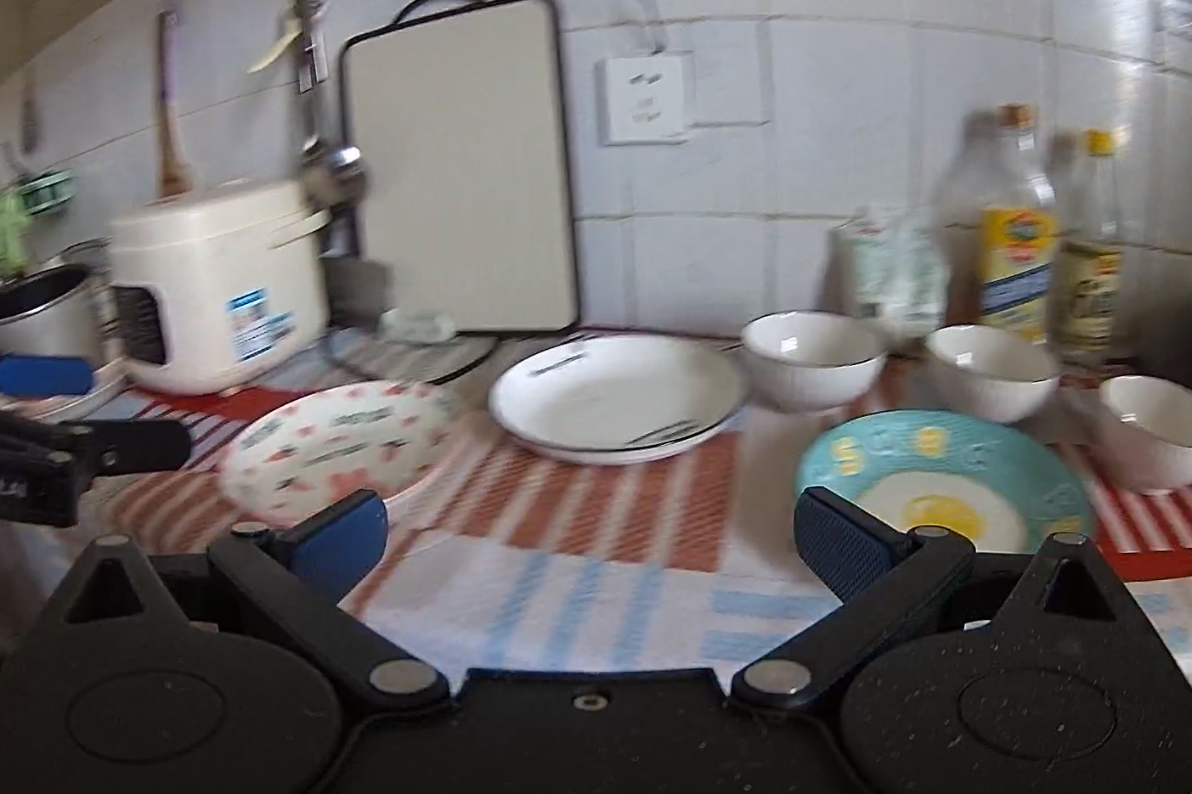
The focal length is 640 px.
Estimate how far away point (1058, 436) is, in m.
0.42
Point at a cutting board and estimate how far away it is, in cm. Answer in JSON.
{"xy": [453, 104], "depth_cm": 64.1}
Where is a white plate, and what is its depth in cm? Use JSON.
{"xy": [608, 399], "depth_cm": 54.5}
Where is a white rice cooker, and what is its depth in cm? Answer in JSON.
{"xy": [217, 284], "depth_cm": 56.4}
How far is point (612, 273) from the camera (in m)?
0.69
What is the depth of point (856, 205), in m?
0.59
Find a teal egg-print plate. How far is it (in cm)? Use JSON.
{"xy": [981, 479], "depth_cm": 37.3}
